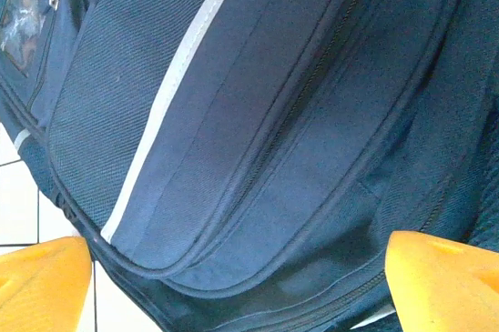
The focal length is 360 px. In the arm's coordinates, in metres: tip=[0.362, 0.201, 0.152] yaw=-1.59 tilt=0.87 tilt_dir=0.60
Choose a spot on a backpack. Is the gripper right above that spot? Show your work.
Backpack: at (280, 82)
Where the gripper would land: (337, 230)
Error right in the image ≈ -0.014 m
Error up in the image ≈ 0.065 m
Image right, in the arm's axes = (cos(yaw), sin(yaw)) = (cos(-1.59), sin(-1.59)) = (-0.019, -1.000)
Image up, in the arm's axes = (-sin(yaw), cos(yaw)) = (1.000, -0.019)
Move = error right × image right + error up × image up = -0.014 × (-0.019, -1.000) + 0.065 × (1.000, -0.019) = (0.065, 0.013) m
Target = tip + move = (0.362, 0.201) + (0.065, 0.013) = (0.427, 0.214) m
Distance to move = √(0.065² + 0.013²) = 0.066 m
Lined up (within 0.02 m)? 0.066 ≥ 0.02, so no
